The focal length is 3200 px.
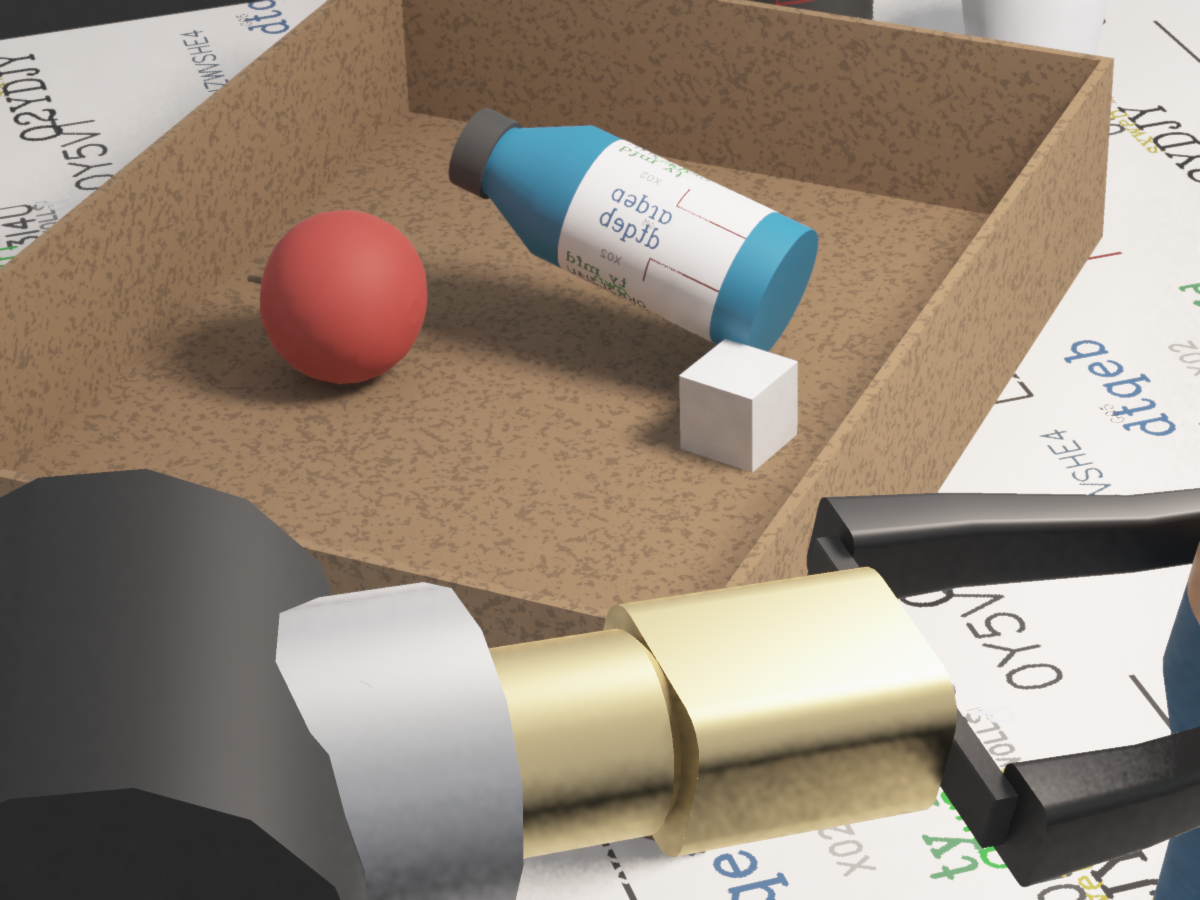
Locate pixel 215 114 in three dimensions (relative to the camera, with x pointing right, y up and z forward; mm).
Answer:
(-142, 123, 1179)

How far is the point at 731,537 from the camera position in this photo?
1.053m

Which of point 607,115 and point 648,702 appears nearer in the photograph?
point 648,702

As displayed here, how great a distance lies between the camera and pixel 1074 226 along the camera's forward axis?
3.880ft

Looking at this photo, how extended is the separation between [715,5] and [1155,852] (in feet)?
1.476

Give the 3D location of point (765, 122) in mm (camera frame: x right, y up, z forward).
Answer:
(65, 129, 1260)

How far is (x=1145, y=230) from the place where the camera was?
1231 millimetres

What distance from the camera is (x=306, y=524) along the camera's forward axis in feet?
3.500

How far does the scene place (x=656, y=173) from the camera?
1.112 metres

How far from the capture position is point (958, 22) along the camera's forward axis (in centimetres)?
139.6

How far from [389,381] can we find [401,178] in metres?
0.158

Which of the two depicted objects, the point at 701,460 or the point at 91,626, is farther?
the point at 701,460

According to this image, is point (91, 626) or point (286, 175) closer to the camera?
point (91, 626)

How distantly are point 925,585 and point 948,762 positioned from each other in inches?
2.61

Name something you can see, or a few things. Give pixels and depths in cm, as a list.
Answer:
- block (738, 405): 107.6 cm

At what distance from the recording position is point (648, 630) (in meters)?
0.649

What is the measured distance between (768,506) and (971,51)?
23.4 centimetres

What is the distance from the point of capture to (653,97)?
127.6 cm
